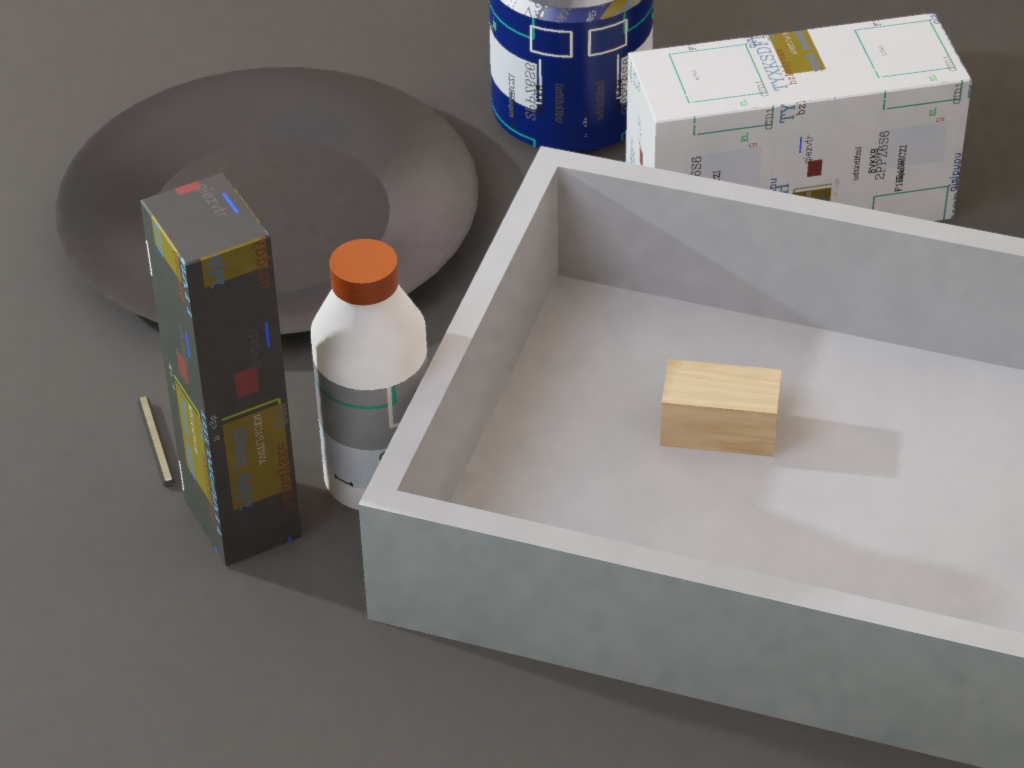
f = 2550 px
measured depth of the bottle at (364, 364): 1136 millimetres
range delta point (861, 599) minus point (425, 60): -401 millimetres
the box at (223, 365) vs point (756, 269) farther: point (756, 269)
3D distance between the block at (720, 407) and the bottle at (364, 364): 178 millimetres
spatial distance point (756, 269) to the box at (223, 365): 306 millimetres
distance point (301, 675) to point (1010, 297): 389 millimetres
